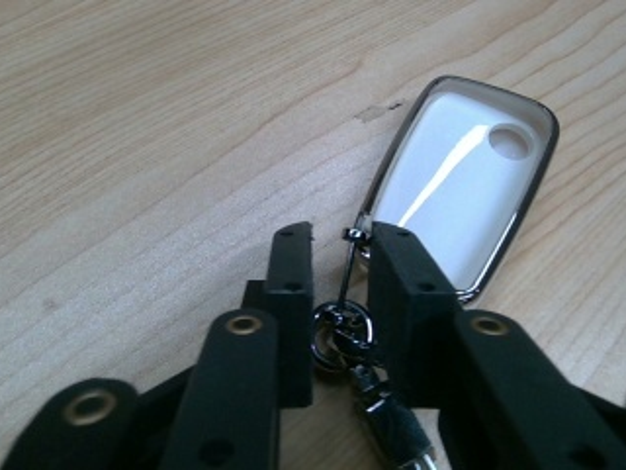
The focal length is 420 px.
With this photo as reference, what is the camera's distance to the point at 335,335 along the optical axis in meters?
0.09

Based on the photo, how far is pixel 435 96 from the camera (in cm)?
13.1

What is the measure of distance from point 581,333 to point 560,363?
0.45 inches

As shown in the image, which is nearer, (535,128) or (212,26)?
(535,128)

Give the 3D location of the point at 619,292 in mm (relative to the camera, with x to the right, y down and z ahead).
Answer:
(88, 17, 123)

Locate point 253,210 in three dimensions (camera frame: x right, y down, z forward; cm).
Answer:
(-1.7, -0.7, 12.0)

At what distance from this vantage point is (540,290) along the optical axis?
121mm

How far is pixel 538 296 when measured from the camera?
0.12 m

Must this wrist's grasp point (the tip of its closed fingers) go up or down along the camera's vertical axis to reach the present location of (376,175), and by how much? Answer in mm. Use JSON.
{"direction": "up", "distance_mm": 23}

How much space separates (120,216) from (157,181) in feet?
0.05

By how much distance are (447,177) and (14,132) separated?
126 mm

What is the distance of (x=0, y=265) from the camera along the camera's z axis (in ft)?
0.34

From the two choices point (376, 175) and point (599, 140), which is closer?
point (376, 175)

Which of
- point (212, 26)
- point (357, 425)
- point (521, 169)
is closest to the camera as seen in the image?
point (357, 425)

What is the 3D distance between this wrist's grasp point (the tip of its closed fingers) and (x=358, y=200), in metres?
0.02

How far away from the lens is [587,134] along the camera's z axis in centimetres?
14.7

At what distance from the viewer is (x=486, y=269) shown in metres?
0.11

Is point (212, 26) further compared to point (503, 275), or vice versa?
point (212, 26)

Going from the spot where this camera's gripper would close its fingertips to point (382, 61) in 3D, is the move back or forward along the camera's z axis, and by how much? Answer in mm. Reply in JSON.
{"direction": "forward", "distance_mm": 37}

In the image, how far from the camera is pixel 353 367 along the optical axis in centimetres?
8.8

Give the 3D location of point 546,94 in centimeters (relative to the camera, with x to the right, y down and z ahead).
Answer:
(8.3, -5.0, 15.3)

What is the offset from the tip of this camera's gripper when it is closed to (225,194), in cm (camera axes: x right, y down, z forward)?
(-3.1, -1.8, 0.8)

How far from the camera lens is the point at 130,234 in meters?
0.11

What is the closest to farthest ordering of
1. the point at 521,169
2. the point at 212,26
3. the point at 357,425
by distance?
the point at 357,425 → the point at 521,169 → the point at 212,26

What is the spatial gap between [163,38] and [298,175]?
2.73 inches

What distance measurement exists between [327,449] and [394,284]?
0.05 m
